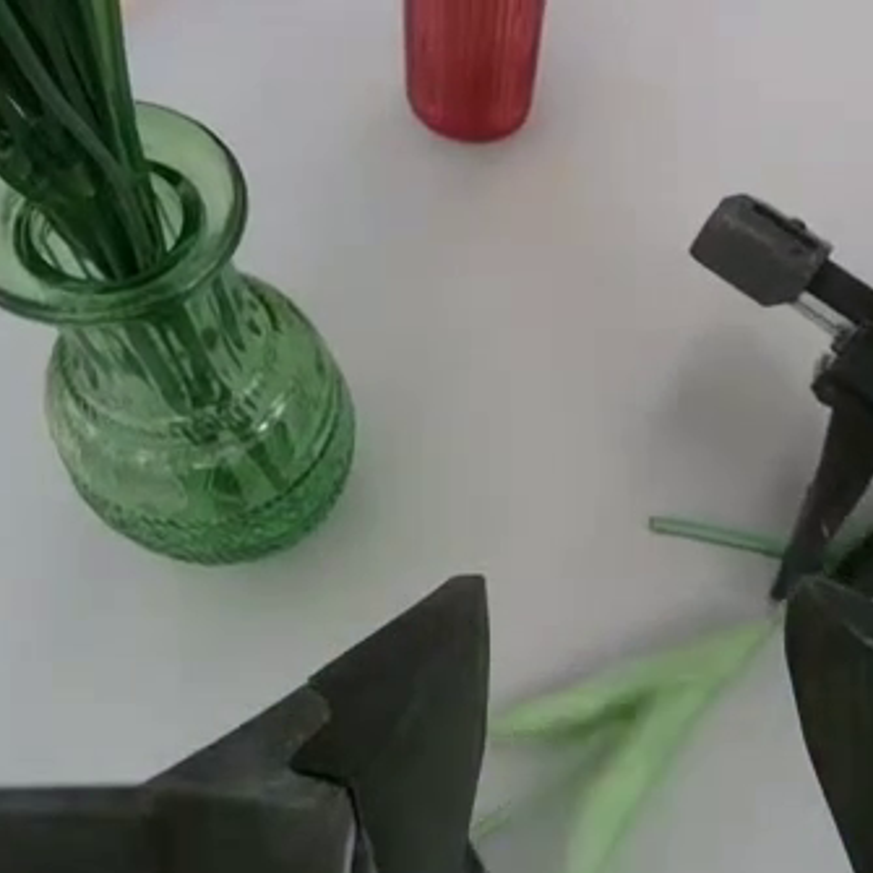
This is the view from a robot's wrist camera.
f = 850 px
Judging by the wrist camera, the tool tip reaches alignment with the red vase at column 457, row 82 by moving up.
Straight-line range from the fingertips to the green vase at column 196, row 400: 12.0 centimetres.
In this image, the red vase at column 457, row 82 sits on the gripper's left.
The forward distance from the fingertips along the gripper's pointing direction to the red vase at column 457, row 82 is 24.7 centimetres.
